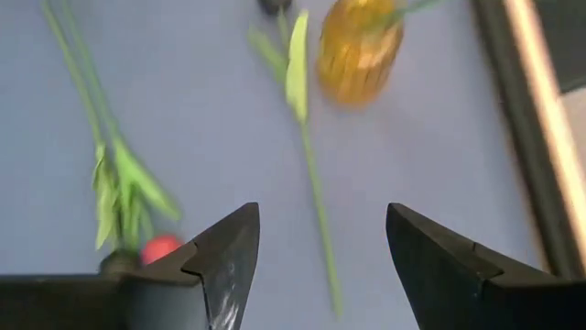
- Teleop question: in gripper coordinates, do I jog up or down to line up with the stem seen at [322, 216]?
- The gripper should go down.
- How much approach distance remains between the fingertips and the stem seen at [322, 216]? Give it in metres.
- Roughly 0.15 metres ahead of the tips.
